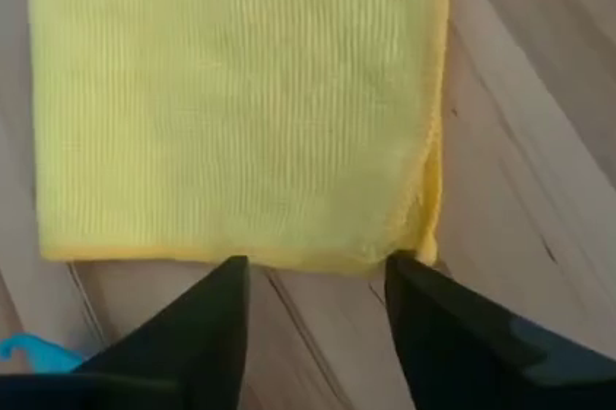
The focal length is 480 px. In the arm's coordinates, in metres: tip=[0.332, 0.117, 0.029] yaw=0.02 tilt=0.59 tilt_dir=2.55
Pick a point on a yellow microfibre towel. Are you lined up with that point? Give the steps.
Yellow microfibre towel: at (237, 45)
Going straight down, the gripper lands at: (362, 256)
Error right in the image ≈ -0.039 m
Error up in the image ≈ 0.063 m
Image right, in the arm's axes = (cos(yaw), sin(yaw)) = (cos(0.02), sin(0.02)) = (1.000, 0.020)
Image up, in the arm's axes = (-sin(yaw), cos(yaw)) = (-0.020, 1.000)
Move = error right · image right + error up · image up = -0.039 · (1.000, 0.020) + 0.063 · (-0.020, 1.000) = (-0.040, 0.062) m
Target = tip + move = (0.332, 0.117) + (-0.040, 0.062) = (0.292, 0.179) m
Length of the move = √((-0.040)² + 0.062²) = 0.074 m
Lined up (within 0.02 m)? 0.074 ≥ 0.02, so no
